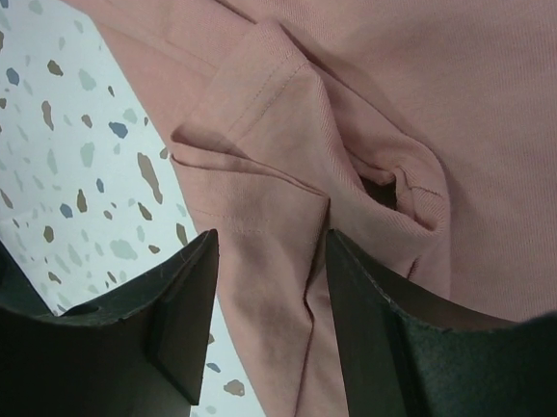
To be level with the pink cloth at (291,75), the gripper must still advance 0.033 m.
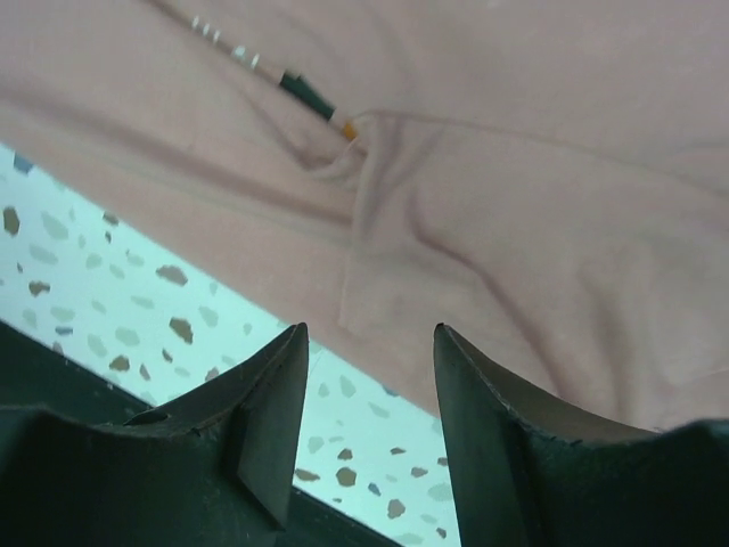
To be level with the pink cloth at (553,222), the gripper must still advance 0.068 m.
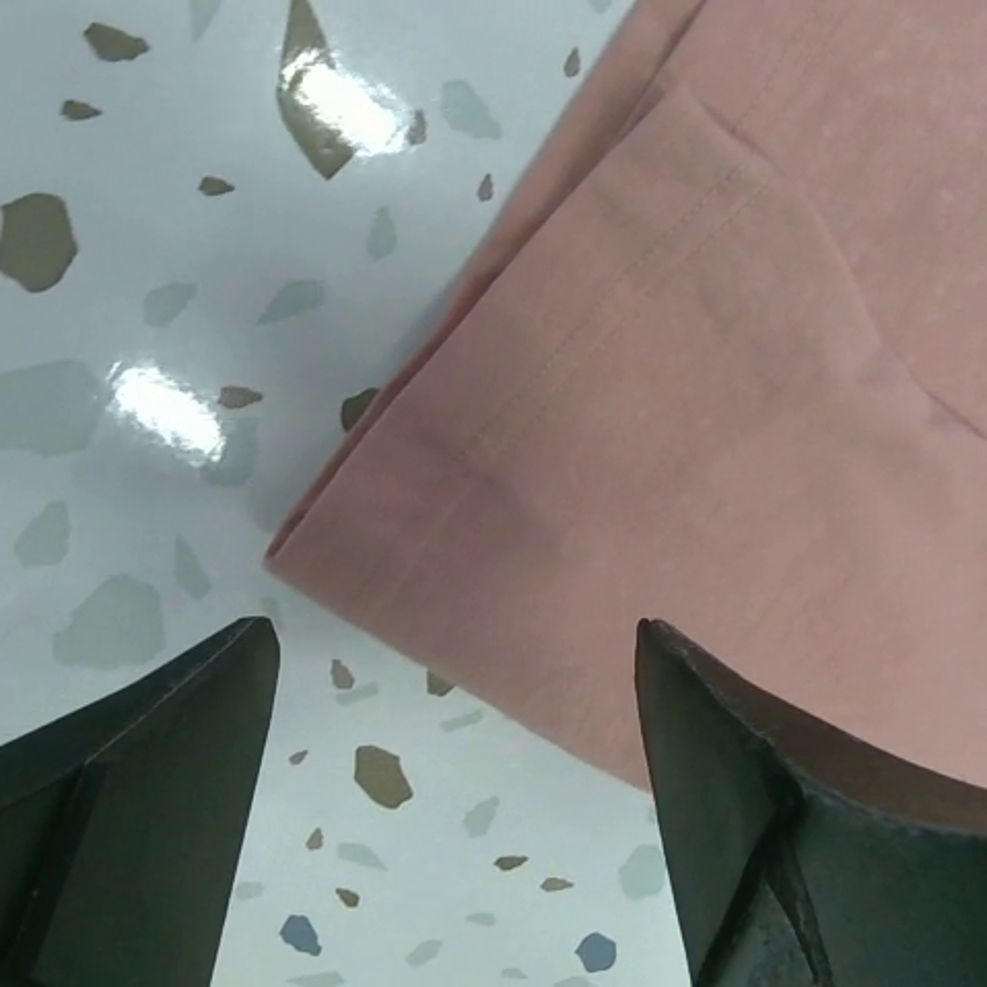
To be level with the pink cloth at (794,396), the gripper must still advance 0.062 m.
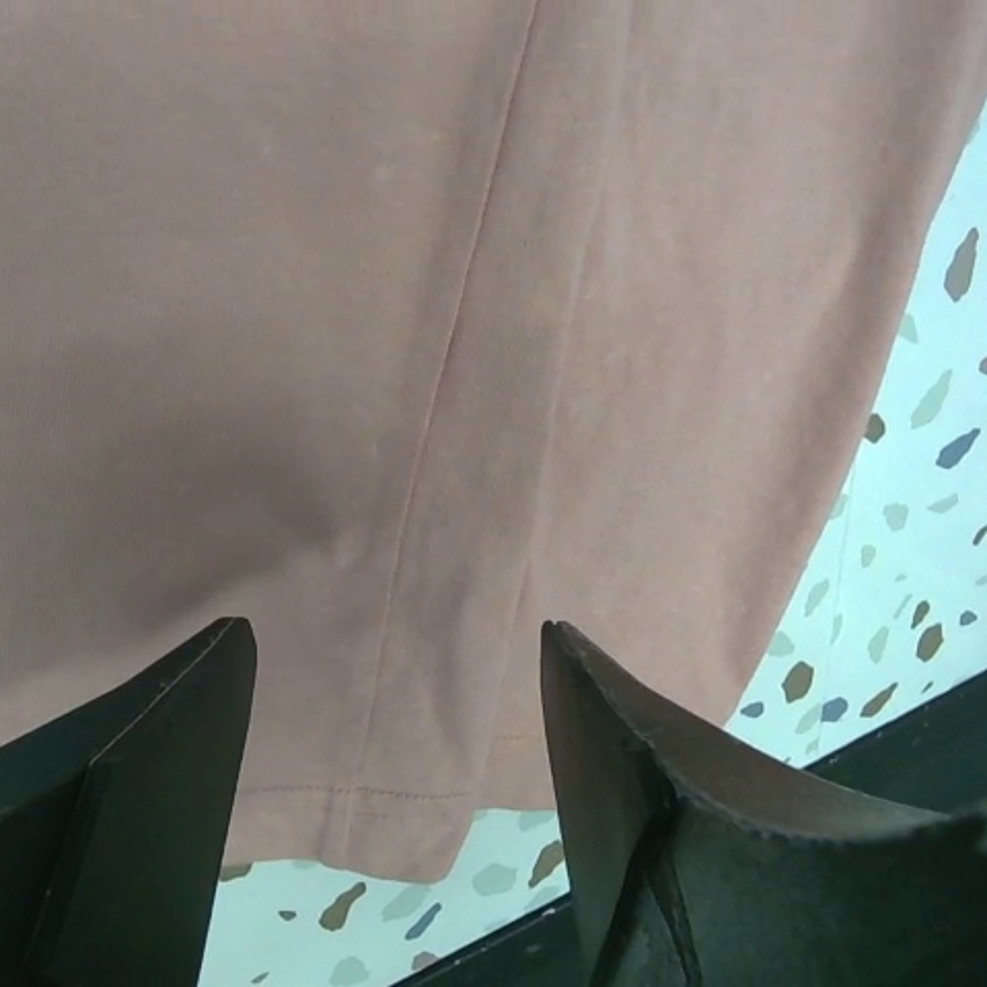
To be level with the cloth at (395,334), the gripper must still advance 0.061 m.
